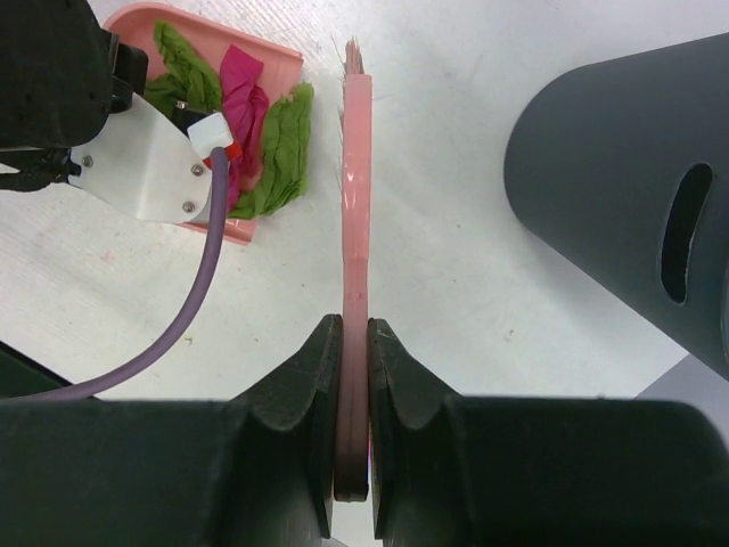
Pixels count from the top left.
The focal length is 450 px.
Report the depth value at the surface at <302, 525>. 62 millimeters
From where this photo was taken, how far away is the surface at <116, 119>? 209 millimeters
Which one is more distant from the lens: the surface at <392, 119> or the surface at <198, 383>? The surface at <198, 383>
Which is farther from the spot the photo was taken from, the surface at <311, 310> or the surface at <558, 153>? The surface at <311, 310>
